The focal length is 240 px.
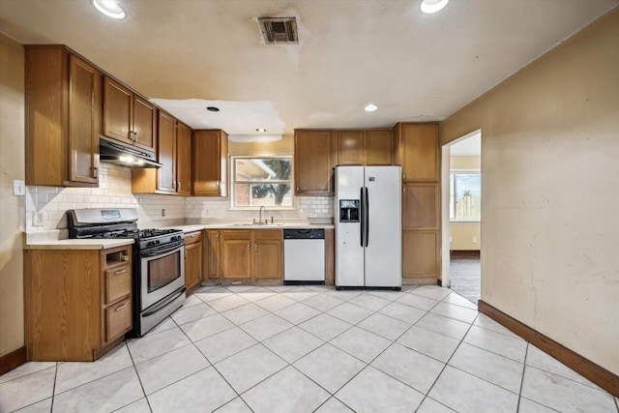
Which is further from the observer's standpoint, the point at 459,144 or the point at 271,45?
the point at 459,144

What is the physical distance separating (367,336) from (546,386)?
118 cm

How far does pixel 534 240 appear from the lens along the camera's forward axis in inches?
80.2

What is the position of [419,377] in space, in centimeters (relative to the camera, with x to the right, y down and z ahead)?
(74, 116, 162)

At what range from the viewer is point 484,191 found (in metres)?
2.63

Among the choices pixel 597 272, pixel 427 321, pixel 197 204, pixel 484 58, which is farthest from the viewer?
pixel 197 204

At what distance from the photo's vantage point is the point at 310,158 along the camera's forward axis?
12.5 ft

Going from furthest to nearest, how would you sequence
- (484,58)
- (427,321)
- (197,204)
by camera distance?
1. (197,204)
2. (427,321)
3. (484,58)

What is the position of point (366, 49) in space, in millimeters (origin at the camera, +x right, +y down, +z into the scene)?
(438, -1212, 1854)

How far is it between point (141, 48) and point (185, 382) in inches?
96.0

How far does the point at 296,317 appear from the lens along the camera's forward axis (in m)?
2.51

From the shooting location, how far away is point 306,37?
1.71 m

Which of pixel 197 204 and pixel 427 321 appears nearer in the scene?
pixel 427 321

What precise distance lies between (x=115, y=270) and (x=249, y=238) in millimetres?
1717

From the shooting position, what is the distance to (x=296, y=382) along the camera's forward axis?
1.58 m

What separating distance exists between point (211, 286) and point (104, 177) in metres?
1.92

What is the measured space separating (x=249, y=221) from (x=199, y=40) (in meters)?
2.78

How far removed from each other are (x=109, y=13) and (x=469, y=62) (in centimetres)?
265

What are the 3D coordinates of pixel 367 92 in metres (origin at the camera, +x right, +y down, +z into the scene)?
(0.61, -1.22, 2.56)

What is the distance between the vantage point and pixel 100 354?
1.87 meters

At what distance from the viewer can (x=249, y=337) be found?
7.01 ft

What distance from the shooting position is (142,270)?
2.18 m

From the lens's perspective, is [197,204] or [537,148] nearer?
[537,148]
